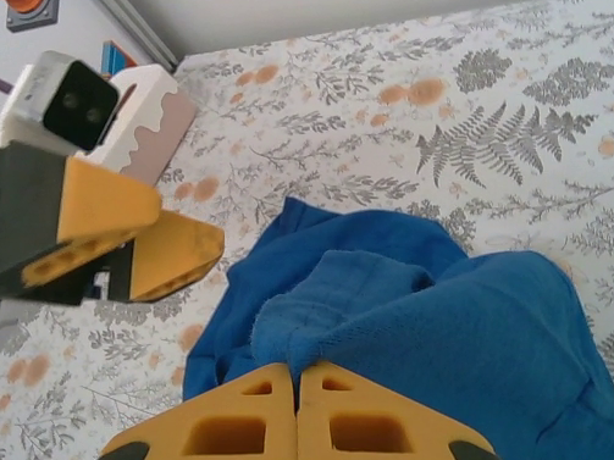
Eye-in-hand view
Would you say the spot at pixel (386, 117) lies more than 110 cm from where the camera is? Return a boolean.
False
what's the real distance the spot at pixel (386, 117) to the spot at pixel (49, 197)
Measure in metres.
About 0.411 m
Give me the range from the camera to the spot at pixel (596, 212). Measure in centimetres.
About 37.5 cm
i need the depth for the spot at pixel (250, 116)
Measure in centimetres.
About 65.4 cm
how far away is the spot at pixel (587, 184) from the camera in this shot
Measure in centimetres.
About 38.9 cm
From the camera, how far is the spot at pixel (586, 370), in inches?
About 11.3 in
